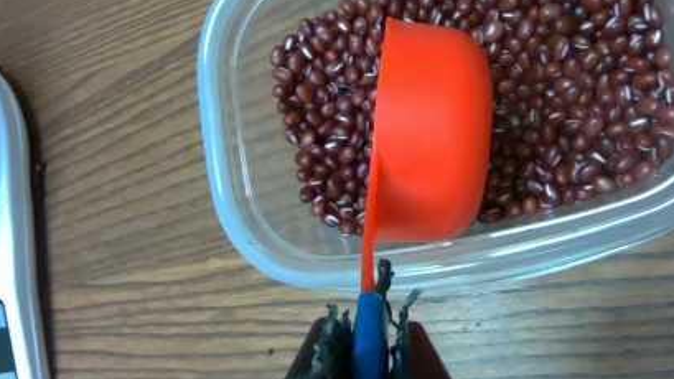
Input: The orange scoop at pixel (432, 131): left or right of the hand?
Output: right
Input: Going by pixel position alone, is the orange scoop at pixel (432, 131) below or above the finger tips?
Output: above
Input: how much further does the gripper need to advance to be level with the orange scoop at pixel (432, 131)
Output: 44 millimetres
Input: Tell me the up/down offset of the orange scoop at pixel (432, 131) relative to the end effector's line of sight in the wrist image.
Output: up by 24 millimetres
